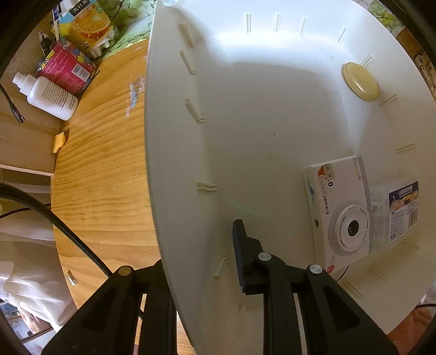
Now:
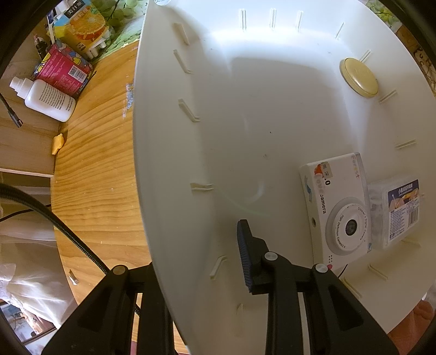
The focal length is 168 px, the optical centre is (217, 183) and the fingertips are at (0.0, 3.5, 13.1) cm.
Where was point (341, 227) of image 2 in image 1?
[343, 227]
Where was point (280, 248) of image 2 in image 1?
[280, 248]
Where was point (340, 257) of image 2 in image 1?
[342, 258]
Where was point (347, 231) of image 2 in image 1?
[349, 232]
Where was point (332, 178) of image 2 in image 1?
[334, 180]
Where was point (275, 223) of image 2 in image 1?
[279, 224]
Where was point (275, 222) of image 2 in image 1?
[279, 223]
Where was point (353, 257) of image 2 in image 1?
[354, 258]
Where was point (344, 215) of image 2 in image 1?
[346, 216]
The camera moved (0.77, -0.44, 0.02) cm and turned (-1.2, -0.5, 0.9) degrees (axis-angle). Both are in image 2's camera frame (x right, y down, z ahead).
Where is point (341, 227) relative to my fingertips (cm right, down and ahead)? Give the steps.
In image 1: (343, 227)
Lens distortion: too large to triangulate
Depth by eye: about 17.1 cm
Right of the camera: about 16.1 cm
Down from the camera: about 5.7 cm
From the fingertips = (right, down, depth) - fingertips = (16.1, 5.7, 17.1) - (0.0, 3.5, 13.1) = (16.1, 2.2, 4.0) cm
Is that point where the fingertips would close? no
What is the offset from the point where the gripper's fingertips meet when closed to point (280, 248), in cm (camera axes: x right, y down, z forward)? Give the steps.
In image 1: (280, 248)
Lens distortion: too large to triangulate
Depth by eye: about 21.4 cm
Right of the camera: about 8.8 cm
Down from the camera: about 9.2 cm
From the fingertips = (right, down, depth) - fingertips = (8.8, 9.2, 21.4) - (0.0, 3.5, 13.1) = (8.8, 5.7, 8.3) cm
Is that point where the fingertips would close? no
